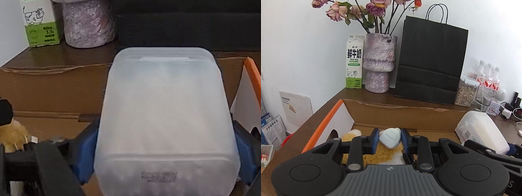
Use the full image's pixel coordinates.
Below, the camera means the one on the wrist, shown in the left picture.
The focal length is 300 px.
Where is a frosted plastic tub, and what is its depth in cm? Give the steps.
Position in the image: (166, 127)
Edges: (99, 126), (233, 126)
Size in the image = 233 - 99 = 134 px
True size ~ 5.1 cm
Depth = focal length * true size / size in the image = 300 * 5.1 / 134 = 11.4 cm
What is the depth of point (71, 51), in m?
0.559
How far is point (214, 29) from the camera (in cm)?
48.3
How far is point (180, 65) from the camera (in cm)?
13.8
